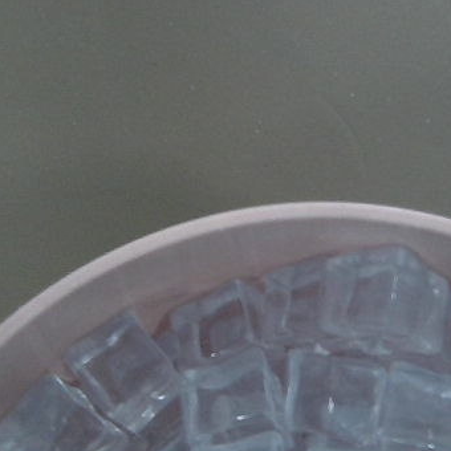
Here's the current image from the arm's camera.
The distance from the camera to the ice seen at <129, 378> is 16.0 centimeters.
The breadth of the ice seen at <129, 378> is about 2.2 centimeters.
